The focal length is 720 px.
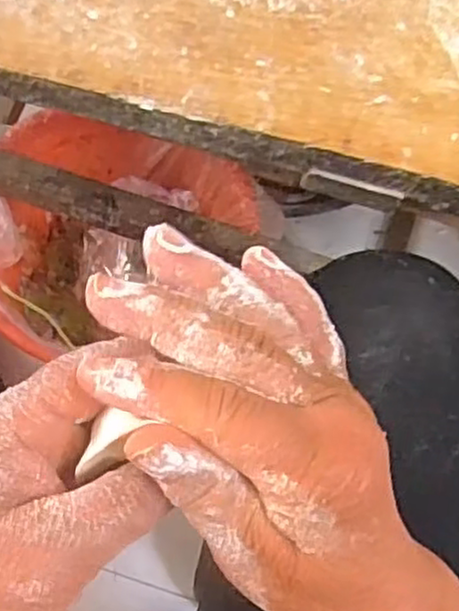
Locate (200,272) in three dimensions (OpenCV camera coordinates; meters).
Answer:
(-0.010, -0.010, 0.243)

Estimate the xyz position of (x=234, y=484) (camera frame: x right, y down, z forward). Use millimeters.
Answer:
(2, 56, 220)

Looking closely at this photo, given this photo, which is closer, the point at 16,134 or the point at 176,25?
the point at 176,25

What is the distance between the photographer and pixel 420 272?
0.43 m

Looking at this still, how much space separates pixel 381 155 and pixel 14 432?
0.26 metres

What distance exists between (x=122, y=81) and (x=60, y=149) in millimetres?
330

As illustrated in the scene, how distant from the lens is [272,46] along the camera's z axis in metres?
0.42

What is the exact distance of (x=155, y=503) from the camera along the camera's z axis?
0.23m

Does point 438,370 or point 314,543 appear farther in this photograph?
point 438,370

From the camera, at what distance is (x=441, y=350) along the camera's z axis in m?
0.42

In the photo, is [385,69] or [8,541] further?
[385,69]

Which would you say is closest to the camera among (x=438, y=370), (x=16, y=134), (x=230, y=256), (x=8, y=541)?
(x=8, y=541)

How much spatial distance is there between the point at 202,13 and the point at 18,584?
0.33m

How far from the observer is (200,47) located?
415 millimetres

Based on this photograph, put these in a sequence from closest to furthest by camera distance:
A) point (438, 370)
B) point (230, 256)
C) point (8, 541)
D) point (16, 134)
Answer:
point (8, 541)
point (438, 370)
point (230, 256)
point (16, 134)

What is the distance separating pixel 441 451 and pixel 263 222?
0.34m

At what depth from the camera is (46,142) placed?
700 millimetres

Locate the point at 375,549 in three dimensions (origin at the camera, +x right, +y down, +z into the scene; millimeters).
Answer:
(46, 79, 230)

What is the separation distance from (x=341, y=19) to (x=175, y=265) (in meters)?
0.24

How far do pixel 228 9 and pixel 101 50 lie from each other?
73mm

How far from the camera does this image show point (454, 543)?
0.41 m

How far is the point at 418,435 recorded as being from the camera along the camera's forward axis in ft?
1.33

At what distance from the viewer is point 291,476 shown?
0.21 m
